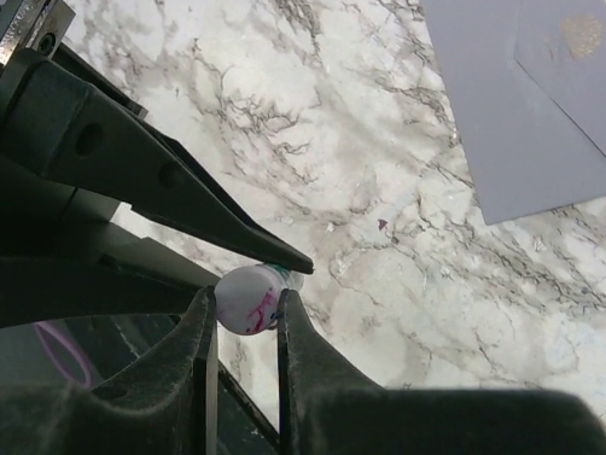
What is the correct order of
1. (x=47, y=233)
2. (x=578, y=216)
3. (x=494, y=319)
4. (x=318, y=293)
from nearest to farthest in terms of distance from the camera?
(x=47, y=233) < (x=578, y=216) < (x=494, y=319) < (x=318, y=293)

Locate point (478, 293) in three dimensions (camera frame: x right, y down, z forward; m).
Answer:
(0.133, 0.051, 0.367)

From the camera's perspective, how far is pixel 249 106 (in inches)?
17.79

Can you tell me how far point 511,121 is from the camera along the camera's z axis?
1.166 ft

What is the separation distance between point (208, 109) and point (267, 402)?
0.960 ft

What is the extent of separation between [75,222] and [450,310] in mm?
310

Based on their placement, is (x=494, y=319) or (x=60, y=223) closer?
(x=60, y=223)

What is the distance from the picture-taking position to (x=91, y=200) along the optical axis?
13.7 centimetres

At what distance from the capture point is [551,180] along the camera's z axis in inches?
13.55

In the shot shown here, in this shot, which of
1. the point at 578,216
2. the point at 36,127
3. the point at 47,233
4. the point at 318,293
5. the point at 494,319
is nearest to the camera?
the point at 36,127

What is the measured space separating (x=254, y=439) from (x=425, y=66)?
368 millimetres

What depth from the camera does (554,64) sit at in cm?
34.4

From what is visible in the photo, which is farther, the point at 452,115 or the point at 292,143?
the point at 292,143

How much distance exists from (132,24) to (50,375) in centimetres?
43.6

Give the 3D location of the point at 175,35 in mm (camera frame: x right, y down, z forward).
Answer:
(-133, -201, 490)

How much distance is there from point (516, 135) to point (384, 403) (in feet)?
1.190

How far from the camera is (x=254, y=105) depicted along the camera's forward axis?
1.476 feet

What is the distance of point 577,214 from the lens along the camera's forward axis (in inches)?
13.39

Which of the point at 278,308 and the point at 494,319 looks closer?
the point at 278,308

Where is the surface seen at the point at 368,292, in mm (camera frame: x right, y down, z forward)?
(55, 55, 403)

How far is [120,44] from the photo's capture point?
1.716ft

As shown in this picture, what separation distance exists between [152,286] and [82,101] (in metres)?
0.065

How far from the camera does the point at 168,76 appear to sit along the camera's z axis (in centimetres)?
49.4
